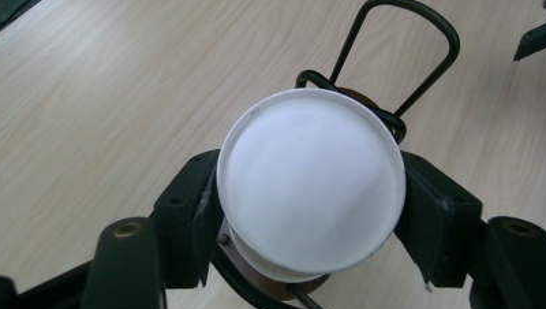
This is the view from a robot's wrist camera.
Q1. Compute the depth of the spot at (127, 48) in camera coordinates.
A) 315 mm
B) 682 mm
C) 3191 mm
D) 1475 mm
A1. A

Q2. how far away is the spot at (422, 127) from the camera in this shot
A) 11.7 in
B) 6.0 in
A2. A

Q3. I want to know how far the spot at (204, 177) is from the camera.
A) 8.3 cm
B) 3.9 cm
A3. A

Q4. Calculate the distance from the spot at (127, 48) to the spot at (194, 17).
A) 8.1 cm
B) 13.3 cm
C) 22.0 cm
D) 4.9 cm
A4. A

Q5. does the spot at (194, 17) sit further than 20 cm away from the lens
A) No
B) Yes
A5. B

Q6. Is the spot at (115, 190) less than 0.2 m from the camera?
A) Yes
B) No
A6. B

